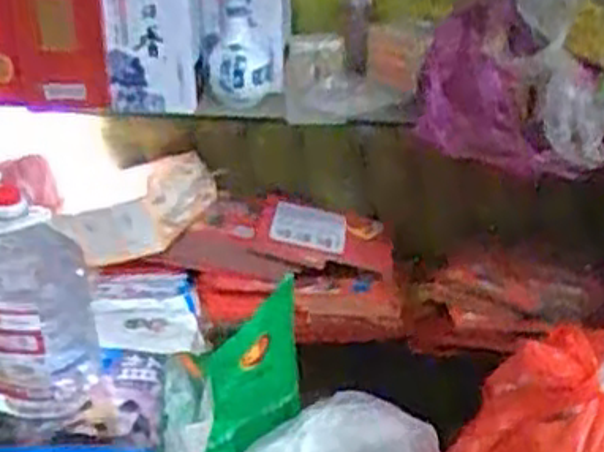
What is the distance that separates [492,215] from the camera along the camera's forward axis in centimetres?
159.5

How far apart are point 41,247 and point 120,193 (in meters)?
0.583

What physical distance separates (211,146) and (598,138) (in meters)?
0.681

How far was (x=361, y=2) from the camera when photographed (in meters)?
1.824

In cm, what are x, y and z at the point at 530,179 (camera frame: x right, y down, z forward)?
(34.2, -7.0, 149.1)

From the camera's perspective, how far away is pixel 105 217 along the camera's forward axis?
188.0 centimetres

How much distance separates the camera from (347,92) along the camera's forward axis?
1.726m

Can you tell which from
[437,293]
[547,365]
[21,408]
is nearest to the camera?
[547,365]

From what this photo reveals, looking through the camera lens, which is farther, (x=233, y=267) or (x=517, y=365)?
(x=233, y=267)

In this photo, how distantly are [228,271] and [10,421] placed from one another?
0.481m

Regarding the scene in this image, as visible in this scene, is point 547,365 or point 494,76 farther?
point 494,76

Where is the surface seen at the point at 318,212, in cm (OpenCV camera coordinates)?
(3.1, -2.4, 184.9)

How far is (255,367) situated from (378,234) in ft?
1.620

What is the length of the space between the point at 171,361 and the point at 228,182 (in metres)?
0.521

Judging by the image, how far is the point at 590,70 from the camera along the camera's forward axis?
148.4cm

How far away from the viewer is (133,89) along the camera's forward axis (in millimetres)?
1659

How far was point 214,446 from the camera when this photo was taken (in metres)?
1.388

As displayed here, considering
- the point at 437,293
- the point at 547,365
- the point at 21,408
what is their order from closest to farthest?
the point at 547,365, the point at 21,408, the point at 437,293

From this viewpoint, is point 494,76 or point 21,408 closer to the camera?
point 21,408

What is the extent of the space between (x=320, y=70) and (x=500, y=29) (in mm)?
305

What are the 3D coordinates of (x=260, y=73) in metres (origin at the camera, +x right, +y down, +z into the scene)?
(-0.066, -0.244, 1.646)

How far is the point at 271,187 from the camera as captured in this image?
1886 millimetres

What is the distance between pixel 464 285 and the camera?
1671mm
